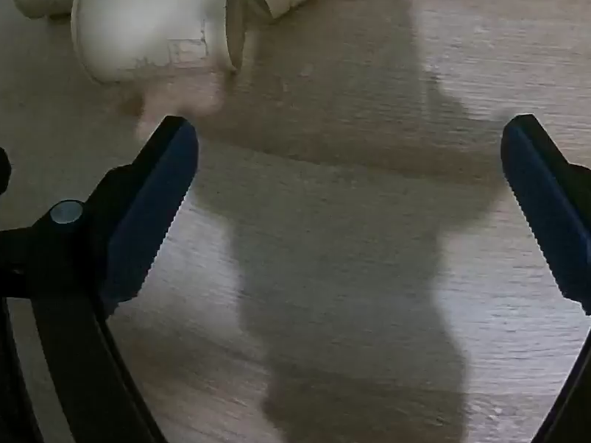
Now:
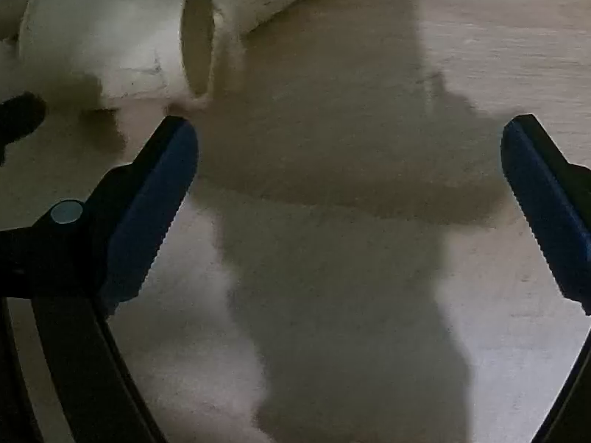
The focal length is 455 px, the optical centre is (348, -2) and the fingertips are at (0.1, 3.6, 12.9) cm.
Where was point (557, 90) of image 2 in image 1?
[554, 75]
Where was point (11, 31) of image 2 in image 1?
[51, 9]
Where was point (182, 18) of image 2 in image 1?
out of view
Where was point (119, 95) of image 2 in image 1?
[163, 64]
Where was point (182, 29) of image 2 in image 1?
[225, 7]
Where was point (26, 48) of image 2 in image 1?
[77, 21]
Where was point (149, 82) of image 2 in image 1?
[193, 52]
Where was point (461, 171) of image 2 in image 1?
[468, 141]
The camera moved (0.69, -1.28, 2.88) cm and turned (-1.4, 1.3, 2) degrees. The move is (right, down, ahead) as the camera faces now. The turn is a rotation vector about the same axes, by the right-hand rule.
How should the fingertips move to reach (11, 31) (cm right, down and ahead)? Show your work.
In image 1: (51, 9)
Lens distortion: too large to triangulate
Depth ≈ 23.7 cm
Right of the camera ≈ -22.1 cm
Down from the camera ≈ 2.2 cm
Offset = (right, down, depth) - fingertips = (-22.1, 2.2, 23.7) - (0.1, 3.6, 12.9) = (-22.2, -1.4, 10.8) cm
Is that point where the fingertips would close? no
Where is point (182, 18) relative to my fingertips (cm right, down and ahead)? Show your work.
In image 1: out of view, so can't triangulate
Depth ≈ 19.3 cm
Right of the camera ≈ -7.4 cm
Down from the camera ≈ 0.9 cm
Offset = (right, down, depth) - fingertips = (-7.4, 0.9, 19.3) - (0.1, 3.6, 12.9) = (-7.5, -2.7, 6.4) cm
Is that point where the fingertips would close? no
